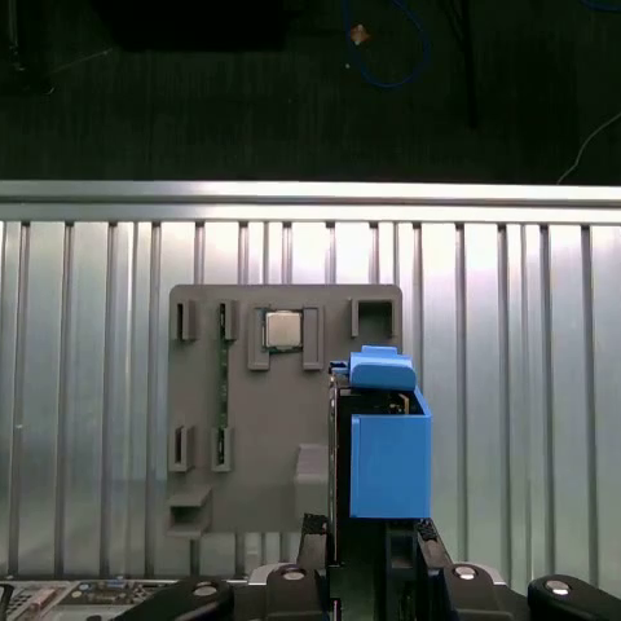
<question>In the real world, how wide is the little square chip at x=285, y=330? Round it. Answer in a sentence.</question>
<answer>The little square chip at x=285, y=330 has a width of 3 centimeters.</answer>
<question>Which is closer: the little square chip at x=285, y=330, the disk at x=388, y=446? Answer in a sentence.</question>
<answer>Of the little square chip at x=285, y=330 and the disk at x=388, y=446, the one in front from the camera's view is the disk.</answer>
